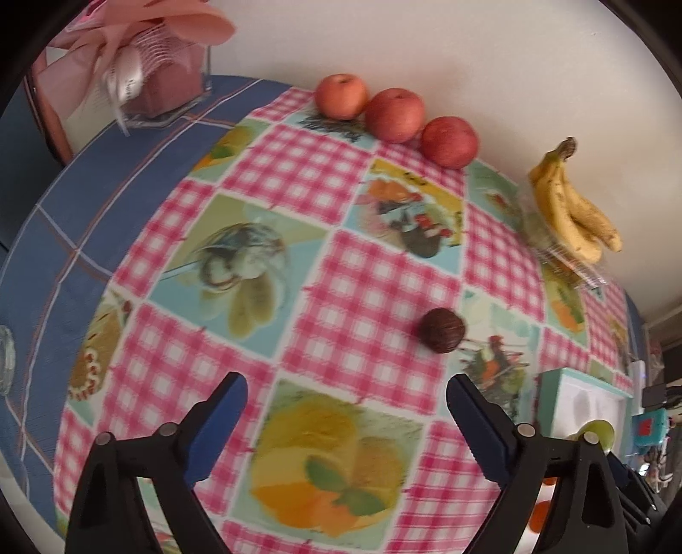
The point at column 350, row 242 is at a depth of 22.0 centimetres.
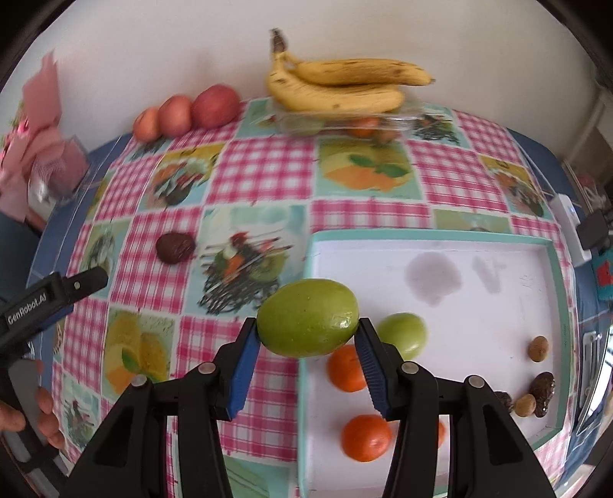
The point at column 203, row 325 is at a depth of 20.2 centimetres.
